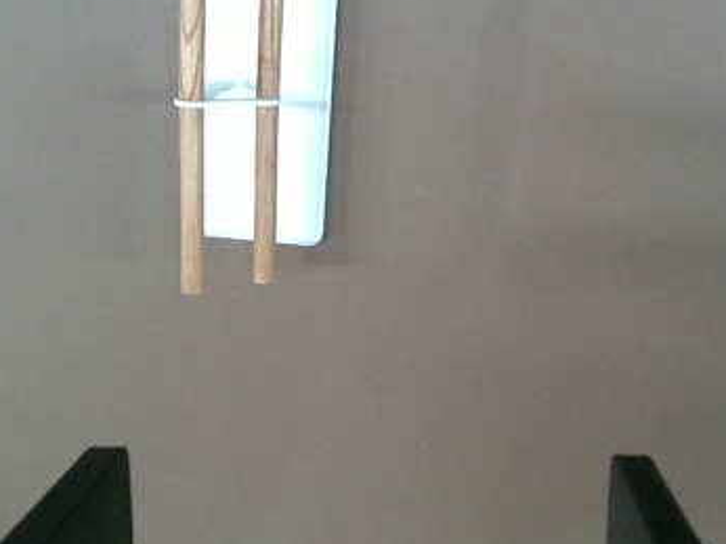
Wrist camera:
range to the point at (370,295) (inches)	25.4
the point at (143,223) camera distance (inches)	25.5
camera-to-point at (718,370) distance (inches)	24.9
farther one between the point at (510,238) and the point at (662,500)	point at (510,238)
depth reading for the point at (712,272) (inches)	24.0
